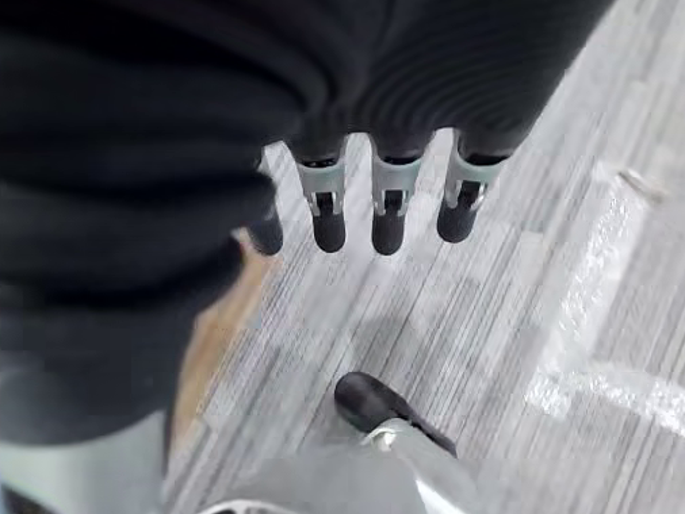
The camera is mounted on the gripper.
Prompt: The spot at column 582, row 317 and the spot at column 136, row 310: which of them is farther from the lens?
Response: the spot at column 582, row 317

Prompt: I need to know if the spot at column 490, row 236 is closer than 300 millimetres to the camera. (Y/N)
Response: N

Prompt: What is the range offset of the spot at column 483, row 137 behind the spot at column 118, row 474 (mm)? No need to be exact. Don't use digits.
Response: thirty-five millimetres

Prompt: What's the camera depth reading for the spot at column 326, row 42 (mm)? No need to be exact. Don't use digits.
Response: sixty-one millimetres

